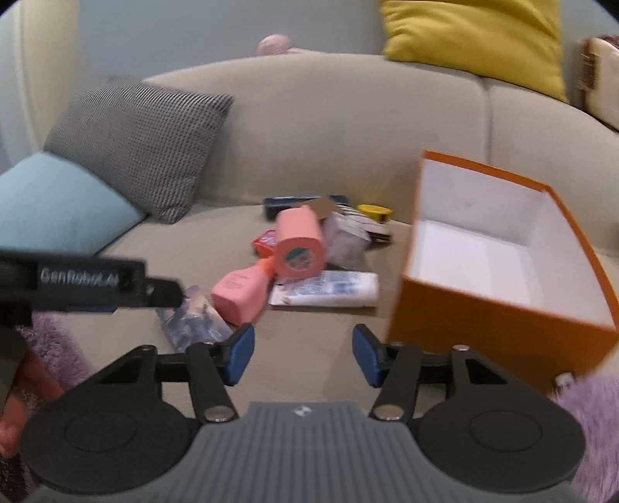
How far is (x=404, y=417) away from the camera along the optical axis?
0.182 feet

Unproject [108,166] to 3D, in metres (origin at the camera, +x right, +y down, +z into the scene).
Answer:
(-0.415, -0.197, 0.455)

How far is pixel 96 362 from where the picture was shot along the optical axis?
0.249 metres

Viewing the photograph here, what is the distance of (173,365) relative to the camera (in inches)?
3.20

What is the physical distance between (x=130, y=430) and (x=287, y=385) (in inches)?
8.49

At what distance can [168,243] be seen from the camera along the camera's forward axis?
1.375 ft

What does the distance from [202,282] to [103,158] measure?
1.268 feet

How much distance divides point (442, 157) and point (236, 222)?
0.335 meters

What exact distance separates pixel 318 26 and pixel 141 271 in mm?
665

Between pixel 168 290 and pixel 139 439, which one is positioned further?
pixel 168 290

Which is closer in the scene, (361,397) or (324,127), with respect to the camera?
(361,397)

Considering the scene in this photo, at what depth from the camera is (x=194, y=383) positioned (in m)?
0.068

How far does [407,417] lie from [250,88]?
0.578 m

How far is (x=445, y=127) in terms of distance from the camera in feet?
1.376

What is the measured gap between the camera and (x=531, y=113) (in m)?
0.367

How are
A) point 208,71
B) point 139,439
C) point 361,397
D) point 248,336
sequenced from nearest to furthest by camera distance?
point 139,439
point 248,336
point 361,397
point 208,71

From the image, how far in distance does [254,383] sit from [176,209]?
14.47 inches

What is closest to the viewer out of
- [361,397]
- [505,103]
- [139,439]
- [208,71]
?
[139,439]

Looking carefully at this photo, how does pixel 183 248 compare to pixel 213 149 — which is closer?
pixel 183 248

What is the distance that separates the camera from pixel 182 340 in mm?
260

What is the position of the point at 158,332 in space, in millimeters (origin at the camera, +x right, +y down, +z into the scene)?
(-176, 78, 289)

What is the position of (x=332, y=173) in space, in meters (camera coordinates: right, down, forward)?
(0.034, -0.158, 0.489)

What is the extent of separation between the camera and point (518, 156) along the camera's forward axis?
1.294 feet
